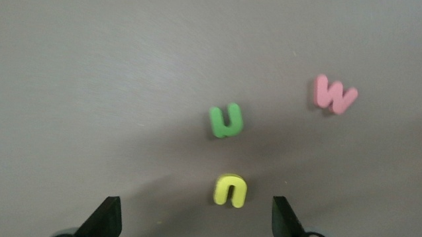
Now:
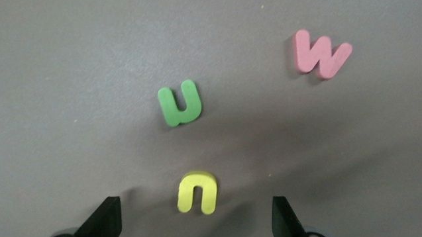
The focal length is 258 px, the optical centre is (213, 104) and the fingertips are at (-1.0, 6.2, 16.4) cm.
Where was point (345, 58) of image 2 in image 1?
[352, 99]
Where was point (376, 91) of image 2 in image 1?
[372, 126]
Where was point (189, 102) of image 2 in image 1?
[233, 120]
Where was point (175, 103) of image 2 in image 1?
[222, 120]
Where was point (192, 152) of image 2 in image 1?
[231, 159]
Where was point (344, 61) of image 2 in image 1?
[351, 101]
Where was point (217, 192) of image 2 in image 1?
[246, 191]
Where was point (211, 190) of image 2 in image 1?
[242, 190]
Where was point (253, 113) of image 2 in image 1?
[279, 134]
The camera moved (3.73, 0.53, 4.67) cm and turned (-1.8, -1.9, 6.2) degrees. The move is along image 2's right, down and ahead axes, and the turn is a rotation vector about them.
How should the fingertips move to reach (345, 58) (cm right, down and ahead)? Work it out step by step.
Match in image 1: (352, 99)
Lens distortion: small
Without the rotation = (352, 99) rotated by (1.8, 1.9, -6.2) degrees = (362, 75)
Disparity in x = 362 - 345 = 17 px
Pixels from centre = 362 - 213 = 149 px
Depth = (focal length * move right - pixels from centre * move ahead) / disparity = (258 * 3.73 - 149 * 4.67) / 17 = (962.34 - 695.83) / 17 = 266.51 / 17 = 15.7 cm
Right of the camera = (x - centre x) * depth / focal length = (345 - 213) * 15.7 / 258 = 8.0 cm
Down from the camera = (y - centre y) * depth / focal length = (58 - 104) * 15.7 / 258 = -2.8 cm
Offset = (right, down, depth) - fingertips = (8.0, -2.8, 15.7) - (-1.0, 6.2, 16.4) = (9.0, -9.0, -0.7) cm
Between the fingers? no
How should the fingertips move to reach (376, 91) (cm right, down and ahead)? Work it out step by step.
Match in image 1: (372, 126)
Lens distortion: small
Without the rotation = (372, 126) rotated by (1.8, 1.9, -6.2) degrees = (385, 100)
Disparity in x = 385 - 376 = 9 px, too small to triangulate
Estimated depth ≈ 16.3 cm
Right of the camera = (x - centre x) * depth / focal length = (376 - 213) * 16.3 / 258 = 10.3 cm
Down from the camera = (y - centre y) * depth / focal length = (91 - 104) * 16.3 / 258 = -0.8 cm
Offset = (right, down, depth) - fingertips = (10.3, -0.8, 16.3) - (-1.0, 6.2, 16.4) = (11.3, -7.0, -0.1) cm
Between the fingers? no
